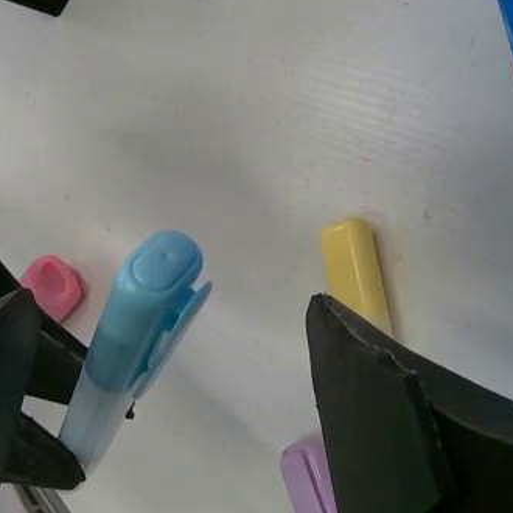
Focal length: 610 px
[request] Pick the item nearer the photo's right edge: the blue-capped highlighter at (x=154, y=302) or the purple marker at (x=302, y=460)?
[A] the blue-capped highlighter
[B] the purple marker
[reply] B
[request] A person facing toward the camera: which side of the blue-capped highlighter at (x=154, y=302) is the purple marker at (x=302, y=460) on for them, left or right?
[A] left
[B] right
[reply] A
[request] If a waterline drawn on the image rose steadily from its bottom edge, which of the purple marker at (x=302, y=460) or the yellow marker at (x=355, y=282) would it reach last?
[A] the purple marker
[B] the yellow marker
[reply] B
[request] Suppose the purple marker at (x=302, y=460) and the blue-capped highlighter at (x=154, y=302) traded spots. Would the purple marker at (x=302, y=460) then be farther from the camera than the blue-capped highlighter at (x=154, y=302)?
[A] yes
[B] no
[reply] B
